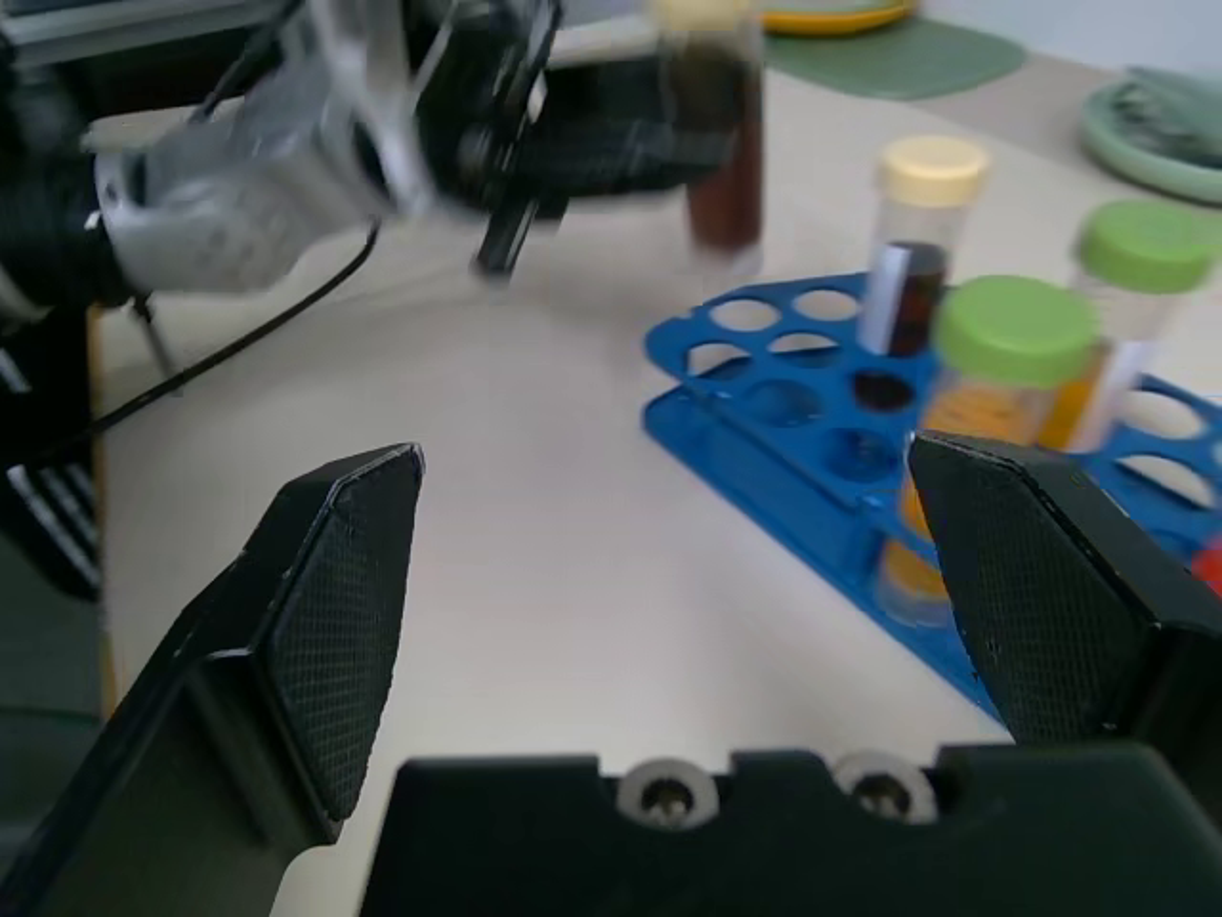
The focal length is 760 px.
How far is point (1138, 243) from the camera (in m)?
0.21
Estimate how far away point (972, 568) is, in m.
0.09
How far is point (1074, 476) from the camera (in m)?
0.08
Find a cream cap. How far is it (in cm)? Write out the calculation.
Location: (927, 170)
Edge pixels: (881, 171), (986, 171)
Apparent size = 986 − 881 = 105 px
Actual size ≈ 3.2 cm
Depth = focal length × actual size / apparent size = 760 × 3.2 / 105 = 23.2 cm
